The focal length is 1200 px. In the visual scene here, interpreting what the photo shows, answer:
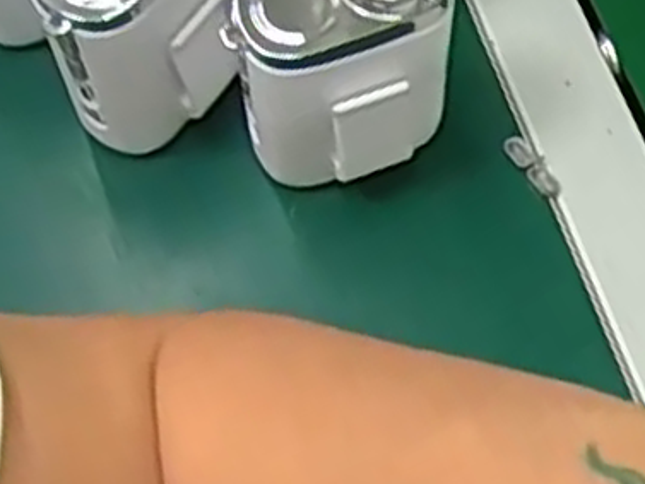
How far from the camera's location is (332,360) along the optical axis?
281 mm

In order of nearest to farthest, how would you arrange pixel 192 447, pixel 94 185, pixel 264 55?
pixel 192 447
pixel 264 55
pixel 94 185

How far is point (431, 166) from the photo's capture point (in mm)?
428

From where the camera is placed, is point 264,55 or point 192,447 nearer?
point 192,447

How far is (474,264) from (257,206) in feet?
0.29

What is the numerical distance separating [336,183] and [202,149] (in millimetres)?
49

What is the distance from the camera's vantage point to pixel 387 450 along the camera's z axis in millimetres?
246

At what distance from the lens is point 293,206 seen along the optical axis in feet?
1.40

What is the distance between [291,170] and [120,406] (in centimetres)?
14.3

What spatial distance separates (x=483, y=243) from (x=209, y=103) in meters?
0.12

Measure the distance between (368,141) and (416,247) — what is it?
0.223ft

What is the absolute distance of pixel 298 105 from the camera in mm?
378

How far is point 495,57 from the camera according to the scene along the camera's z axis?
39.6 cm

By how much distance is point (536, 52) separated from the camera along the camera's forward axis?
1.437ft

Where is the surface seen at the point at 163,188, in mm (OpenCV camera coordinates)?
(-56, -19, 433)

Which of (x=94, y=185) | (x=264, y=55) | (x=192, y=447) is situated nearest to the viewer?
(x=192, y=447)

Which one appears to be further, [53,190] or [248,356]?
[53,190]

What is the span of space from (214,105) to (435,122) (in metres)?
0.08

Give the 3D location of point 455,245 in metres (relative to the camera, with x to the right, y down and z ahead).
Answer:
(0.050, 0.001, 0.449)

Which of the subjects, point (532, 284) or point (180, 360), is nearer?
point (180, 360)

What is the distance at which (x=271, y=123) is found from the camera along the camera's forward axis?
0.39 metres

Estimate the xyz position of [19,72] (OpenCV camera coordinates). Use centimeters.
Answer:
(-11.2, -6.3, 45.4)

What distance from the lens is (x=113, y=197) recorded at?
1.434ft
